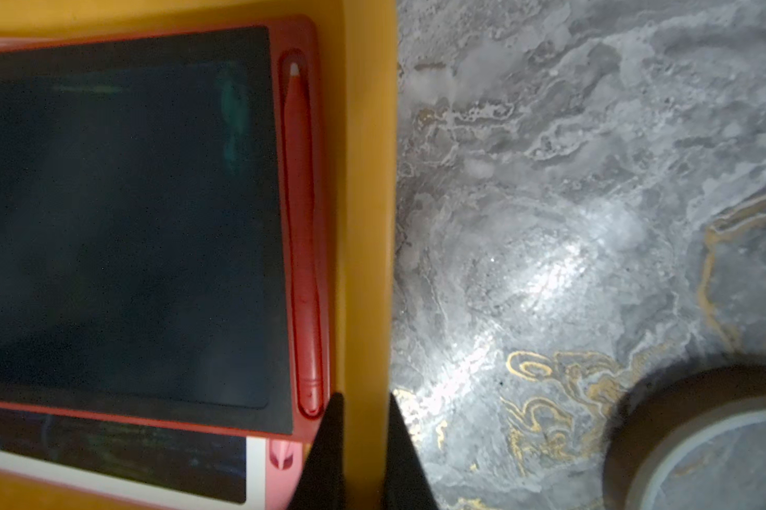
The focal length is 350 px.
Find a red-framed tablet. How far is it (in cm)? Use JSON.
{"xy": [104, 255], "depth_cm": 12.9}
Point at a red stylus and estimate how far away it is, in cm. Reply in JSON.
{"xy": [294, 105], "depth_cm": 10.9}
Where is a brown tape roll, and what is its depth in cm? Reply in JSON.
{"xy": [731, 397], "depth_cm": 11.1}
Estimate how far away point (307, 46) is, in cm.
10.7
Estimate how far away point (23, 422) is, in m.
0.15
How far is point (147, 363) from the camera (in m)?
0.13
